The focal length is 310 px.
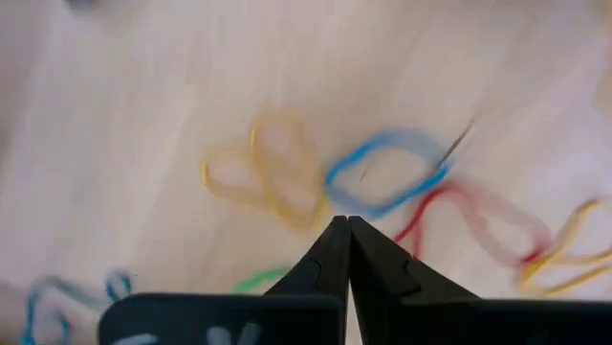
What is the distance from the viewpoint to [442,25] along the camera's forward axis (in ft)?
0.549

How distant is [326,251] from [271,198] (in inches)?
4.68

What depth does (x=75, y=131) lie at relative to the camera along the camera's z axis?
0.619ft

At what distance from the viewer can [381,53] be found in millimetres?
172

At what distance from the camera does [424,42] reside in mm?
170

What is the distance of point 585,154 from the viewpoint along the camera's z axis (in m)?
0.178

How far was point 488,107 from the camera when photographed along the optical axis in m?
0.175

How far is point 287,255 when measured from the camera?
0.653 feet

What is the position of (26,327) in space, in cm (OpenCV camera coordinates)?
(-20.1, 10.7, 21.9)

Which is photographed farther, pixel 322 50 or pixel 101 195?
pixel 101 195

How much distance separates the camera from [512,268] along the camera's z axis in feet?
0.638

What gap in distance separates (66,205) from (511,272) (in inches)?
11.38

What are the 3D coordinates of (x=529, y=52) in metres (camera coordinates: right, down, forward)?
(0.121, -0.068, 0.168)

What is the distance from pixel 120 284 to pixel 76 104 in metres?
0.119

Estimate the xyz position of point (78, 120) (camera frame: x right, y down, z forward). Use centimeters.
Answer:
(-14.0, -3.4, 18.7)

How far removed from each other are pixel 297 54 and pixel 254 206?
9.4 centimetres

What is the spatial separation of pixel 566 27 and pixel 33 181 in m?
0.327

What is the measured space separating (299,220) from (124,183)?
4.44 inches

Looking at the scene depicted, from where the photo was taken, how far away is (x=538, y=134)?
0.581 ft

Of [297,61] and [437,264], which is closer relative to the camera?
[297,61]

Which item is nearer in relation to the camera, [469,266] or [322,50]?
[322,50]
